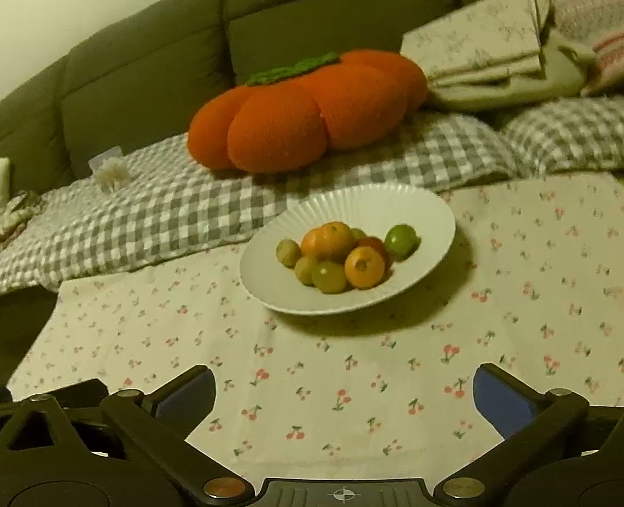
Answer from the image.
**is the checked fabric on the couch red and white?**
No, the checks are grey and white.

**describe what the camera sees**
An open gripper faces a plate of small round orange and green fruit on a cherry-print cloth, with a pumpkin-shaped cushion on a dark sofa behind.

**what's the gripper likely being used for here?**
probably picking up small fruit

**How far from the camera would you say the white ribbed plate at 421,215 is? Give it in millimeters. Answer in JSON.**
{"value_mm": 394}

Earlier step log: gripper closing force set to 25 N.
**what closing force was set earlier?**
25 N

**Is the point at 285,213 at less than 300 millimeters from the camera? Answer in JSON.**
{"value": false}

